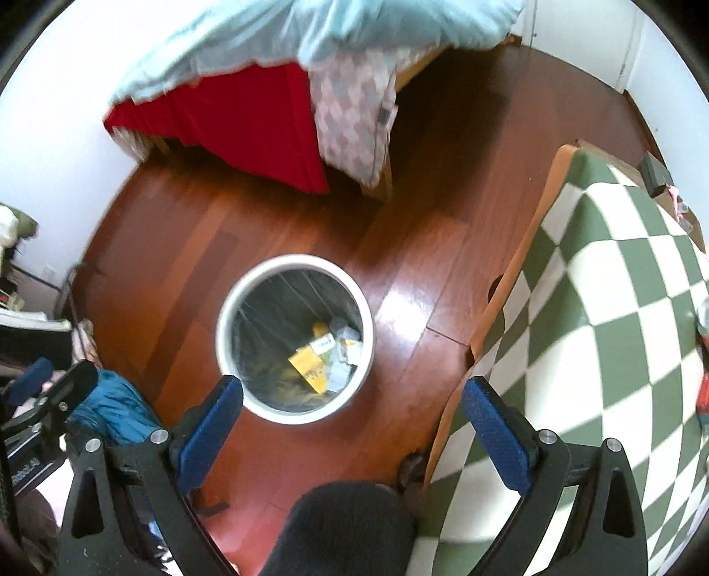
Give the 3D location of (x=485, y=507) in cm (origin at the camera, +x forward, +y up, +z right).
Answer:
(14.1, -15.6, 10.0)

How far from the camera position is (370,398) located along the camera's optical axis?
1.884 feet

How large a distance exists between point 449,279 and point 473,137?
0.560 metres

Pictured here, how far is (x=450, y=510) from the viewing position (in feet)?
0.561

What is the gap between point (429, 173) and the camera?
72.4cm

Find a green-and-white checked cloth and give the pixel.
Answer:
[598, 310]

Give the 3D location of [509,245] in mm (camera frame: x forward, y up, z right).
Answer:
(618, 142, 412)

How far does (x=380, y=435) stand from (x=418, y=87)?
1.278m

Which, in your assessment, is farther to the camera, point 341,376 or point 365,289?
point 365,289

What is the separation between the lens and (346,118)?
0.395 metres

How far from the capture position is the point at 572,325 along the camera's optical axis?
0.549 feet

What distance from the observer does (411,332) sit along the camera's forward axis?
0.602 metres

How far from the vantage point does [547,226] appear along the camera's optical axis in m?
0.290

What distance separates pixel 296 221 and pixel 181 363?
54.9 cm

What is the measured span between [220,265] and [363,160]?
1.745ft

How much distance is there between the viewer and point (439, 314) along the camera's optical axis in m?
0.602

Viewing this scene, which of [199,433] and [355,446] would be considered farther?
[355,446]
